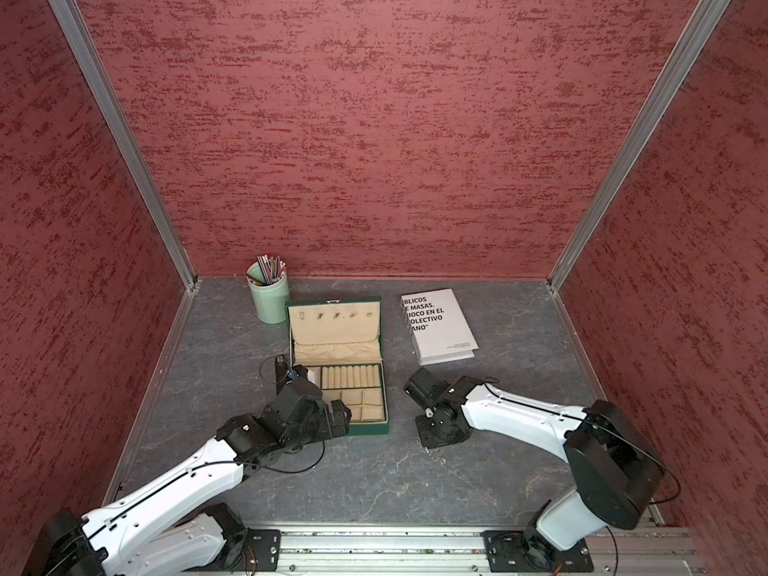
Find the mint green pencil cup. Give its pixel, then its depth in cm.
(271, 300), 103.2 cm
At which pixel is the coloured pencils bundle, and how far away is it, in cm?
(272, 268), 106.1 cm
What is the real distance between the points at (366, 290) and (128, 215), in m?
0.67
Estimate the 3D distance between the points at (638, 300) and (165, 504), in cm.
104.3
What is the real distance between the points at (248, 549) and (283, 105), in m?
0.93
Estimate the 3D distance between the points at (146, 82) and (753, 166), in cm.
116.8
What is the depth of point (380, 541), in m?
0.77
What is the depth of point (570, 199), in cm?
104.7
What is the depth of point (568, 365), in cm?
104.4
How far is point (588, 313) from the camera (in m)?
1.11
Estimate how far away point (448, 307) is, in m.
1.12
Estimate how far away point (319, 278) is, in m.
1.26
